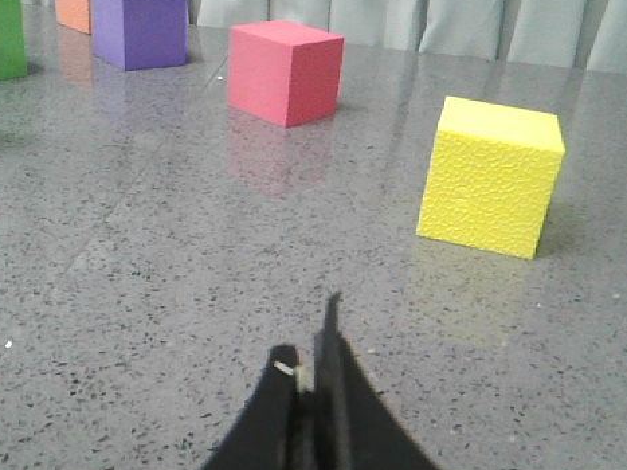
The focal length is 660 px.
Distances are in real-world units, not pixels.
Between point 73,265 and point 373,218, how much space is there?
15.8 centimetres

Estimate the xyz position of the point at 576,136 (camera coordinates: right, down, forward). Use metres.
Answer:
(0.208, -0.078, 0.528)

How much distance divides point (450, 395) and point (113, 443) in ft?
0.384

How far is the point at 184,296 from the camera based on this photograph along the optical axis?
278 millimetres

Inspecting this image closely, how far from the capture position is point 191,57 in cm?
62.0

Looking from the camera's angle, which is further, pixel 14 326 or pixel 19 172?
pixel 19 172

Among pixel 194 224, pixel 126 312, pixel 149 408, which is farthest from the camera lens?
pixel 194 224

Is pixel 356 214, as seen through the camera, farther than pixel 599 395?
Yes

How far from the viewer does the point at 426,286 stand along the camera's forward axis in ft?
1.000

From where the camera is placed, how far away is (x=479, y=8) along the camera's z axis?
72.0 centimetres

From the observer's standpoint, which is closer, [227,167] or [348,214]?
[348,214]

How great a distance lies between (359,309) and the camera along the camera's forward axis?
0.283 meters

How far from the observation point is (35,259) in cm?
29.0

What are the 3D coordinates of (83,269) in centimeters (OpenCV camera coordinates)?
(-10.0, 1.5, 28.8)

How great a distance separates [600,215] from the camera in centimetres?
39.7

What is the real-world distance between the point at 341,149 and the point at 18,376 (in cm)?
27.4

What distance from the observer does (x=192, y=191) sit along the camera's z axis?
36.8 cm

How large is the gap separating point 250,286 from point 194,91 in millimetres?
281

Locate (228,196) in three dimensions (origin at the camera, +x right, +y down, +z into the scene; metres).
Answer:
(-0.047, -0.021, 0.366)

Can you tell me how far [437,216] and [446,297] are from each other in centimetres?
5.7

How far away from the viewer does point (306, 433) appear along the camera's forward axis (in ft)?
0.311

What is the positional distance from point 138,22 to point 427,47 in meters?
0.341

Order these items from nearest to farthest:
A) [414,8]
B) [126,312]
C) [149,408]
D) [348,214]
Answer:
[149,408], [126,312], [348,214], [414,8]
